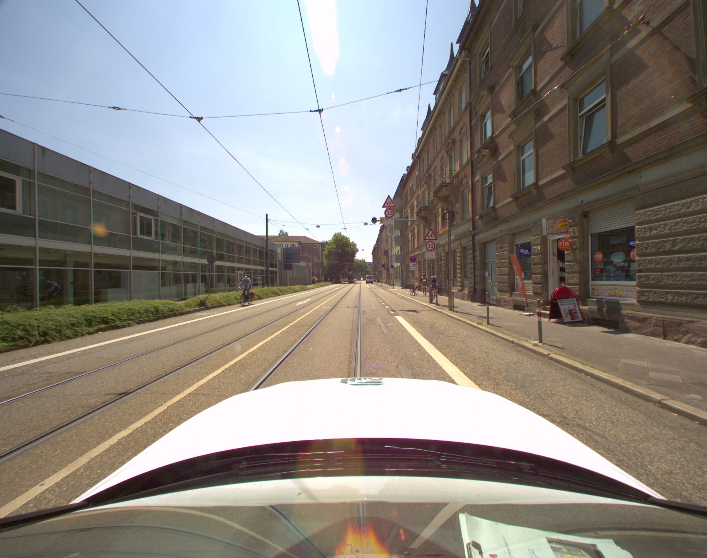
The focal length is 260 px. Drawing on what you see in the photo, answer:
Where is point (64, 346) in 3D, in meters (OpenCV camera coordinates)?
(-7.20, 1.68, 6.48)

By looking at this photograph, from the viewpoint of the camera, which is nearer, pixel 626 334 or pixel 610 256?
pixel 626 334

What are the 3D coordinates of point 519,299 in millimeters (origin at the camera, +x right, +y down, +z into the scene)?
(6689, 906, 11015)

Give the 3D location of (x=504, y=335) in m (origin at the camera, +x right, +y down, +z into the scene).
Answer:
(3.84, 1.50, 6.95)

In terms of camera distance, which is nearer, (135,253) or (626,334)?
(626,334)

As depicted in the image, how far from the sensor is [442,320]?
9892 millimetres

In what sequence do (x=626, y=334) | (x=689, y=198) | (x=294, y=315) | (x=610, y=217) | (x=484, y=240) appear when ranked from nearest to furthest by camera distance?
1. (x=689, y=198)
2. (x=626, y=334)
3. (x=610, y=217)
4. (x=294, y=315)
5. (x=484, y=240)

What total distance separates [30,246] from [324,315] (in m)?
12.0

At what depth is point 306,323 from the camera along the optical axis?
939 centimetres

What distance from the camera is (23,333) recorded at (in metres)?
6.46

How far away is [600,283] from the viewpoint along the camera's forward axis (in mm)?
7646

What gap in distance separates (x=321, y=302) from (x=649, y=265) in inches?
575

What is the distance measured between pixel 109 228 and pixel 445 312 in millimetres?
17771

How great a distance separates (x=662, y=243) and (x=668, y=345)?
2185mm

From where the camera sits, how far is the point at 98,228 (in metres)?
13.6

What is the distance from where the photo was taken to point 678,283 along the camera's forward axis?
18.0 feet

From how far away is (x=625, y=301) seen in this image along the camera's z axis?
6728mm

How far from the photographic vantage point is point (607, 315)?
7.02 meters

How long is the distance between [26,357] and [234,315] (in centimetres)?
634

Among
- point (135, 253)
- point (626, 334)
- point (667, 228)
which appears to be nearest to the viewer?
point (667, 228)

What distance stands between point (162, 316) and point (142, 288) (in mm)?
7820

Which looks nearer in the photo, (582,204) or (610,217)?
(610,217)

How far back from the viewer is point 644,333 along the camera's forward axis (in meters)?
6.13
